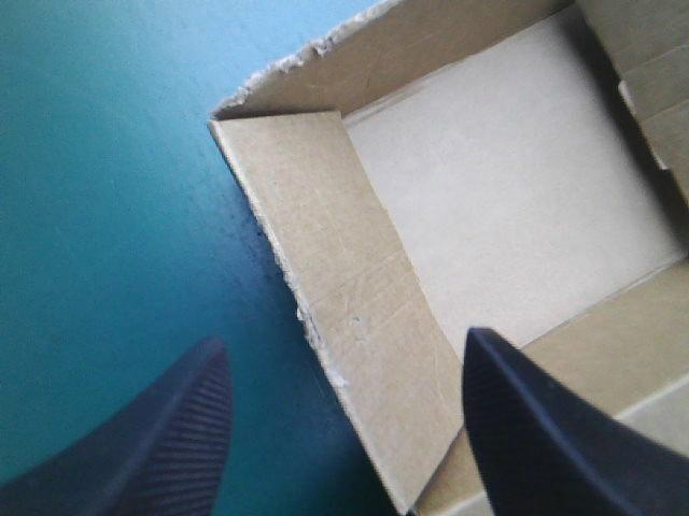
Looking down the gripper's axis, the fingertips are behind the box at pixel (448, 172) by 0.220 metres.
